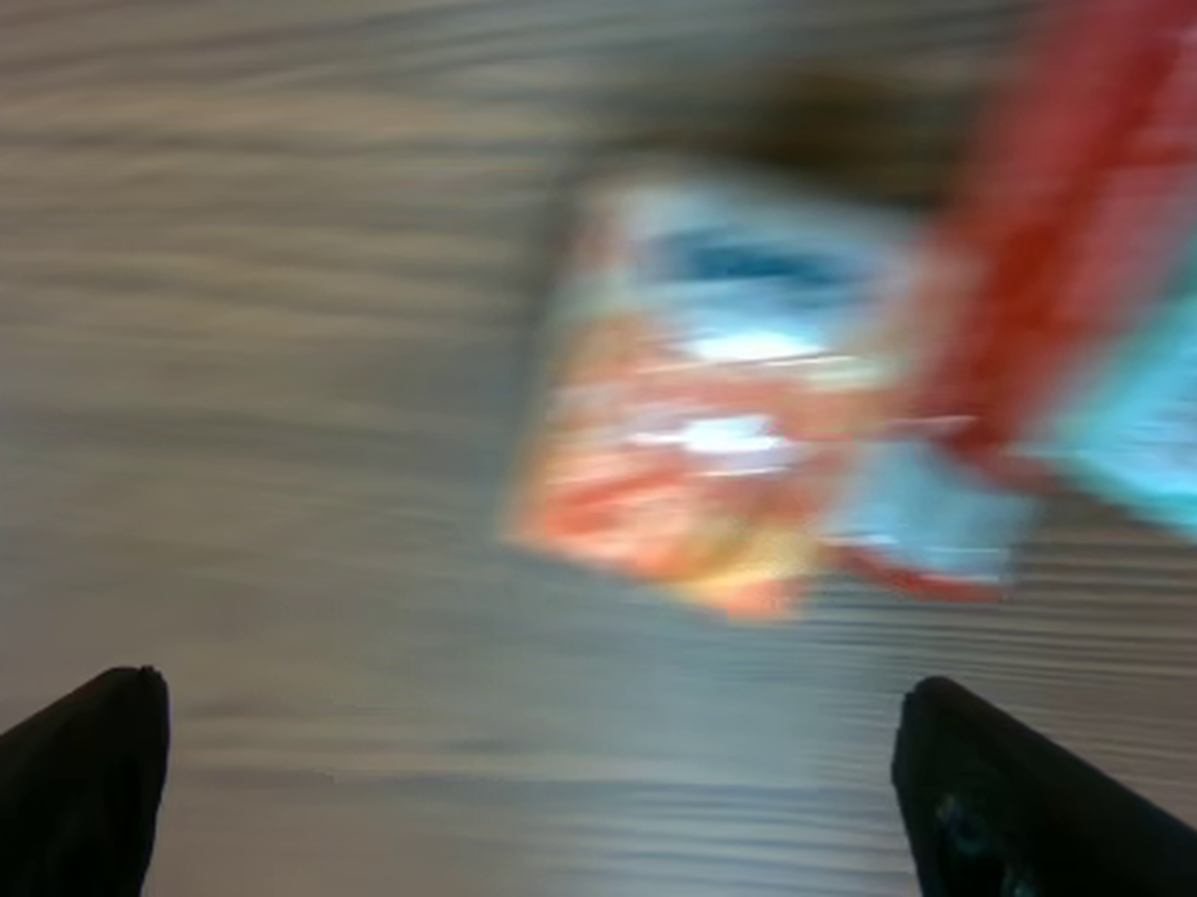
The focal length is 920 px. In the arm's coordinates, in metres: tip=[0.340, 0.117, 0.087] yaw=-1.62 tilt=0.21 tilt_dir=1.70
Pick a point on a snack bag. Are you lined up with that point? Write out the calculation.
Snack bag: at (745, 290)
Where the gripper would land: (629, 392)
Gap right in the image ≈ 0.018 m
Gap up in the image ≈ 0.021 m
Image right, in the arm's axes = (cos(yaw), sin(yaw)) = (cos(-1.62), sin(-1.62)) = (-0.049, -0.999)
Image up, in the arm's axes = (-sin(yaw), cos(yaw)) = (0.999, -0.049)
Move = gap right × image right + gap up × image up = 0.018 × (-0.049, -0.999) + 0.021 × (0.999, -0.049) = (0.020, -0.019) m
New position = tip + move = (0.340, 0.117) + (0.020, -0.019) = (0.360, 0.098) m
Distance to move = √(0.020² + (-0.019)²) = 0.028 m
Lined up (within 0.02 m)? 0.028 ≥ 0.02, so no
